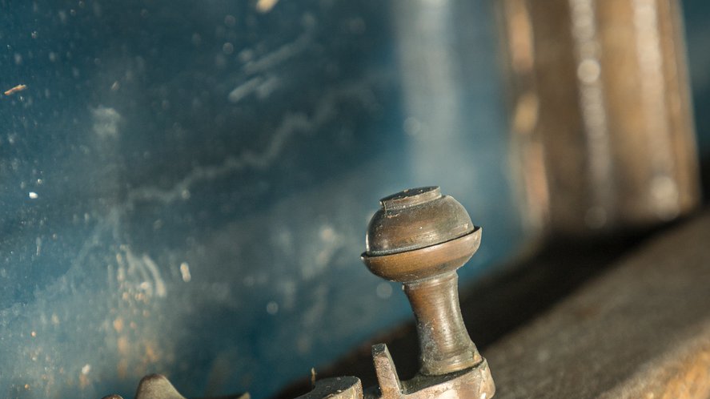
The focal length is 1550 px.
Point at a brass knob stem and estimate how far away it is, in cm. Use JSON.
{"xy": [440, 326], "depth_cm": 26.4}
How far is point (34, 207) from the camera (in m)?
0.276
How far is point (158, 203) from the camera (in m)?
0.306
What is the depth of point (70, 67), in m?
0.284
